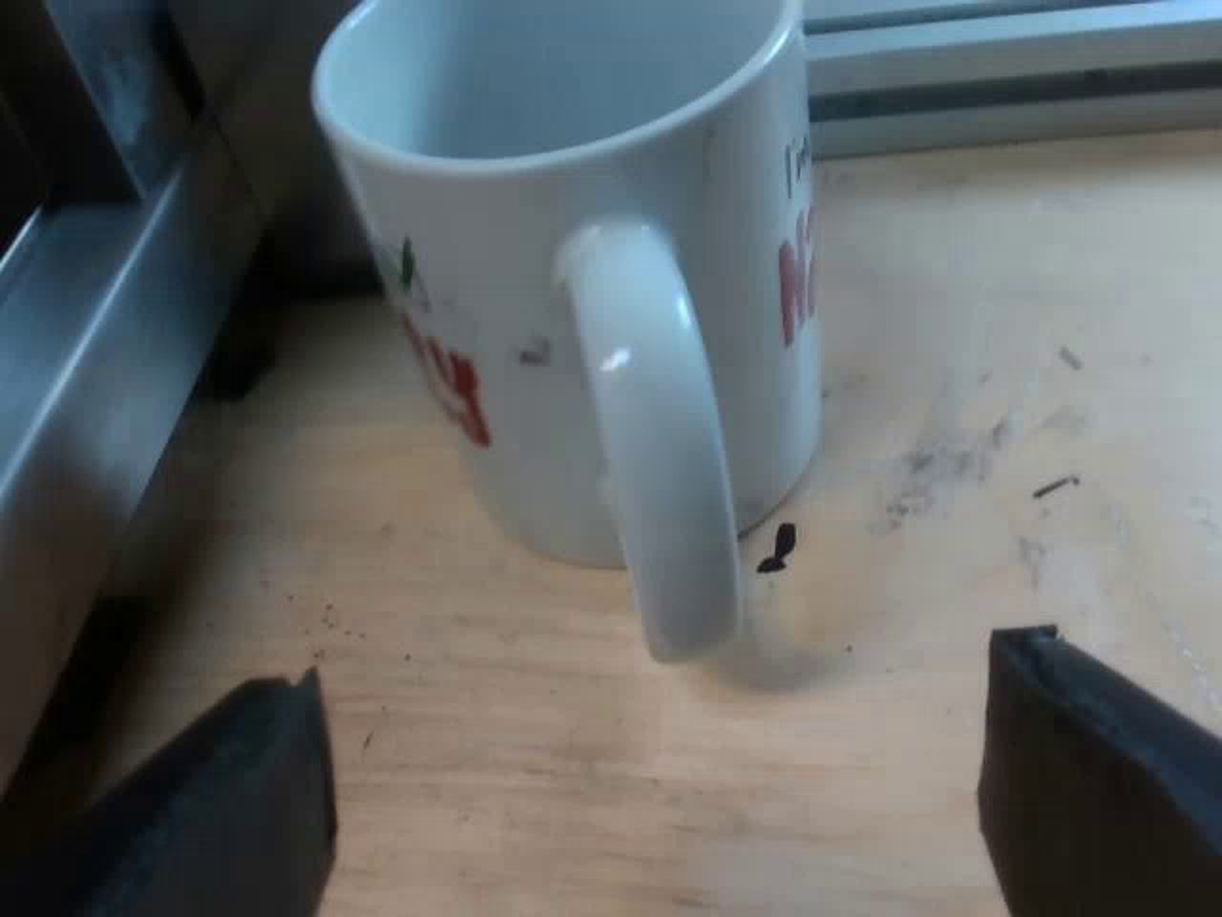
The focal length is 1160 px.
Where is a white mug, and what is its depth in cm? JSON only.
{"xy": [579, 182], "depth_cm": 16.9}
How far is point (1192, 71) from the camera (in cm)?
29.3
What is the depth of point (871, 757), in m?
0.201
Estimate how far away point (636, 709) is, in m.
0.215
